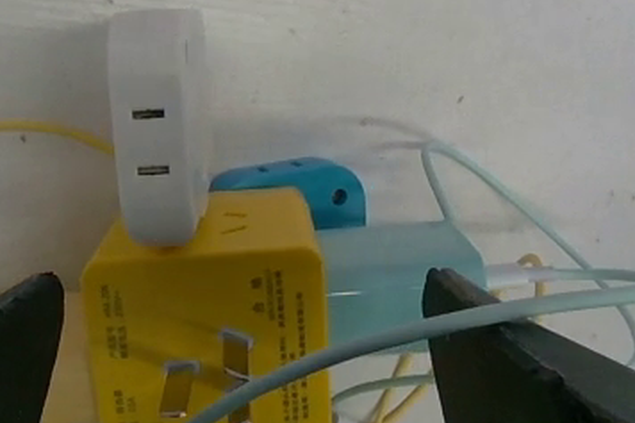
For someone facing the lens head-on, which arm, left or right, could reach the yellow socket block located at <186, 322> without crossing their body?
A. left
B. right

B

Would the yellow socket block located at <186, 322> be left of centre in a horizontally flipped copy of this image?
A. yes
B. no

B

A caption banner slides in from one edge of the photo. From which edge, top or bottom, must it come to cover the yellow socket block located at <186, 322> before the white adapter located at <157, 63>?
A. top
B. bottom

B

